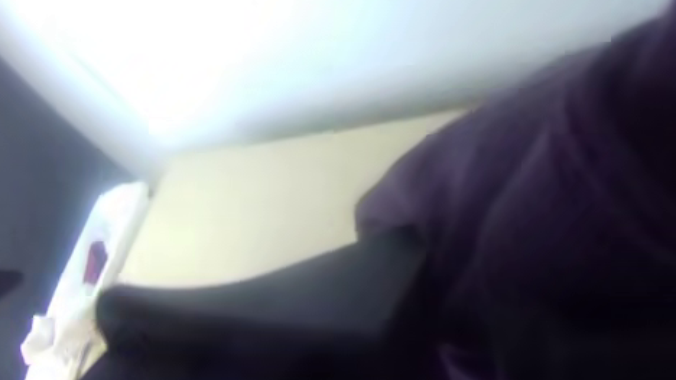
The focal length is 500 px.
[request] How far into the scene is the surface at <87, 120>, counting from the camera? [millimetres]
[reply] I'd say 1379 millimetres.
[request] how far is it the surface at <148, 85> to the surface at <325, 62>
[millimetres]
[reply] I get 486 millimetres.
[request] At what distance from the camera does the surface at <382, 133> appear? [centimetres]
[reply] Close to 46.3 centimetres.
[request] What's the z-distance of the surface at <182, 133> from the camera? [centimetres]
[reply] I'd estimate 104.3 centimetres.
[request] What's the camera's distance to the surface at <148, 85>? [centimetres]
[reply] Around 93.0 centimetres.
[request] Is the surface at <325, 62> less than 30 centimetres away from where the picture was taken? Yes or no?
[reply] no
